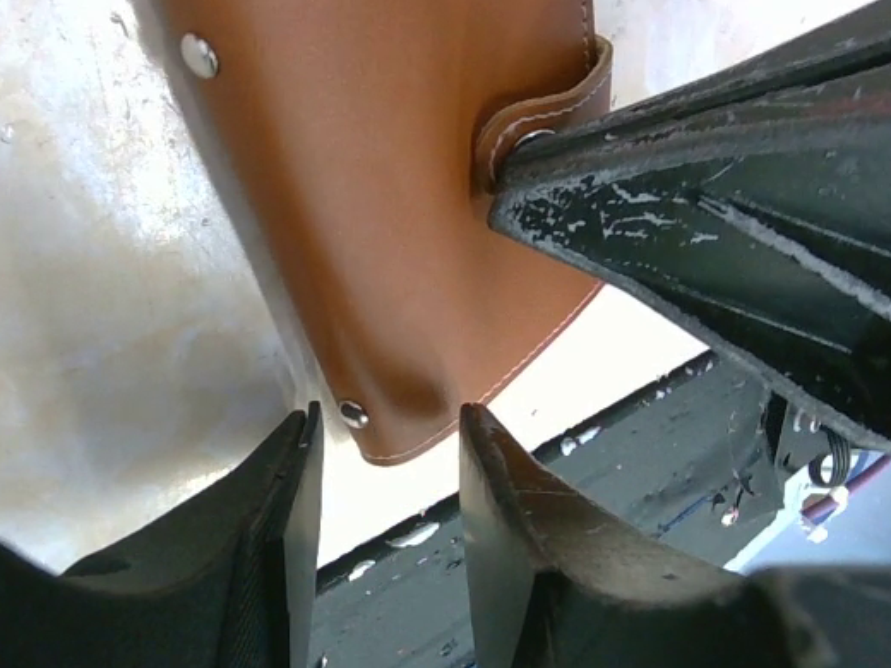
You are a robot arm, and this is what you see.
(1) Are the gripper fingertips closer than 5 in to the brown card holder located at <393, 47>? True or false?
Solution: true
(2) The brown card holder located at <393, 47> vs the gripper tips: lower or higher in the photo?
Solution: higher
